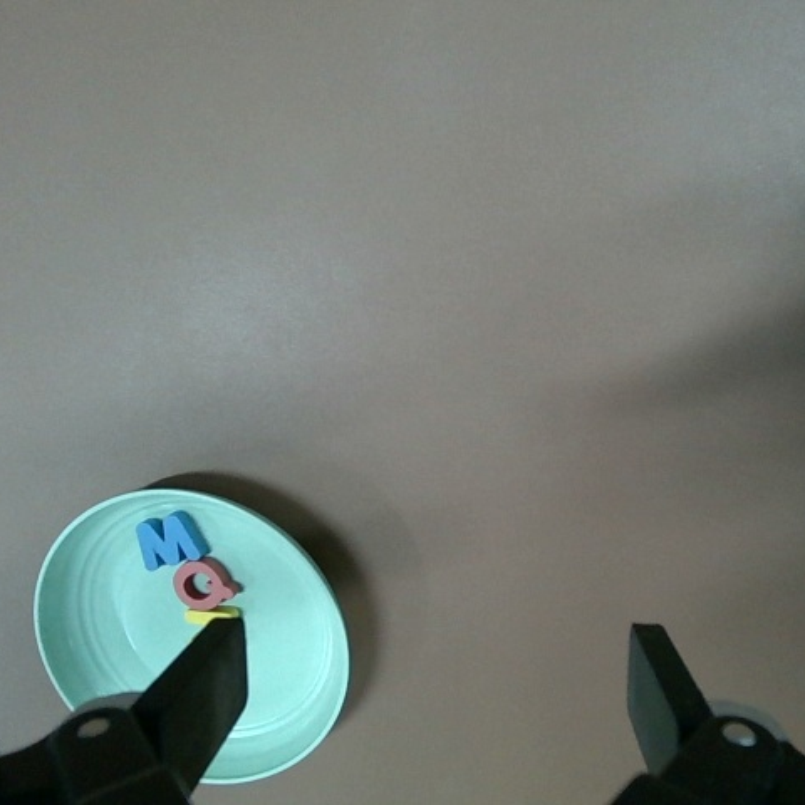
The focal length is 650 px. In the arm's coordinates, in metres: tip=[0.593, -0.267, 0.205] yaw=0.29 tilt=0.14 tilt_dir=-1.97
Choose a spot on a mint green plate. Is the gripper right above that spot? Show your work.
Mint green plate: pixel (111, 628)
Going straight down, the gripper lands at: (495, 445)
Error right in the image ≈ -0.252 m
Error up in the image ≈ -0.123 m
Image right, in the arm's axes = (cos(yaw), sin(yaw)) = (cos(0.29), sin(0.29)) = (0.958, 0.286)
Image up, in the arm's axes = (-sin(yaw), cos(yaw)) = (-0.286, 0.958)
Move = error right × image right + error up × image up = -0.252 × (0.958, 0.286) + (-0.123) × (-0.286, 0.958) = (-0.206, -0.190) m
Target = tip + move = (0.593, -0.267) + (-0.206, -0.190) = (0.387, -0.457) m
Distance to move = √((-0.206)² + (-0.190)²) = 0.280 m
Lined up (within 0.02 m)? 0.280 ≥ 0.02, so no
